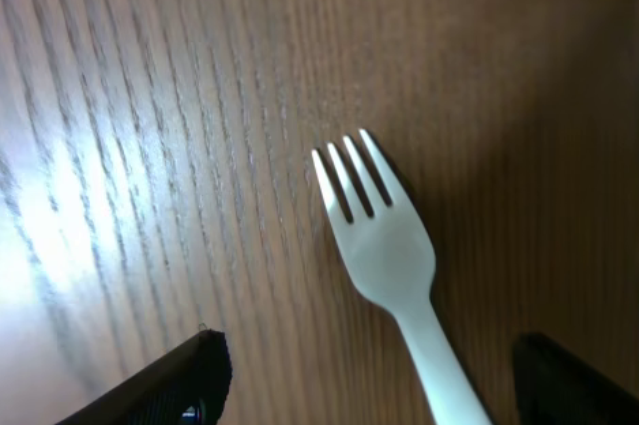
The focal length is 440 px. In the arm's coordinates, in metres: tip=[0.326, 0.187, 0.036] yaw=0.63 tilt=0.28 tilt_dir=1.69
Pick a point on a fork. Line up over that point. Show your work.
Fork: pixel (384, 245)
Going straight down, the gripper lands at: (341, 275)
Gap right in the image ≈ 0.013 m
Gap up in the image ≈ 0.011 m
Image right, in the arm's axes = (cos(yaw), sin(yaw)) = (cos(0.63), sin(0.63)) = (0.808, 0.589)
Image up, in the arm's axes = (-sin(yaw), cos(yaw)) = (-0.589, 0.808)
Move = gap right × image right + gap up × image up = 0.013 × (0.808, 0.589) + 0.011 × (-0.589, 0.808) = (0.004, 0.017) m
New position = tip + move = (0.326, 0.187) + (0.004, 0.017) = (0.330, 0.204) m
Distance to move = √(0.004² + 0.017²) = 0.017 m
Lined up already (within 0.02 m)? 0.017 < 0.02, so yes
